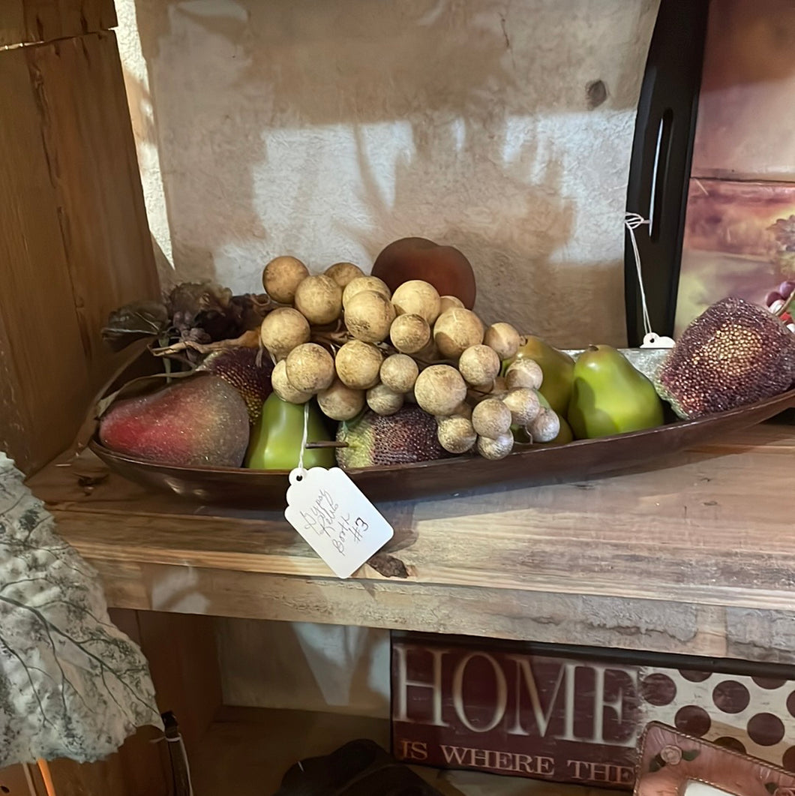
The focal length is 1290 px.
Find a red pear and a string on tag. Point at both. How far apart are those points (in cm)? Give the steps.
Red pear: at (181, 425), depth ≈ 88.5 cm
String on tag: at (648, 330), depth ≈ 103.4 cm
Difference in the image plane ≈ 35.7 cm
Depth difference = 103.4 − 88.5 = 14.9 cm
Total distance = √(difference in the image plane² + depth difference²) = √(35.7² + 14.9²) = 38.7 cm
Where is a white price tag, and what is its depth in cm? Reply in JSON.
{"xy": [335, 518], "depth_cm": 85.2}
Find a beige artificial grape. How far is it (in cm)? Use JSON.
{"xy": [283, 331], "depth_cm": 86.2}
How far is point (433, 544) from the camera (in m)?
0.86
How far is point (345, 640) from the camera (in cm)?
125.7
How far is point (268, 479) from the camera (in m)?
0.86
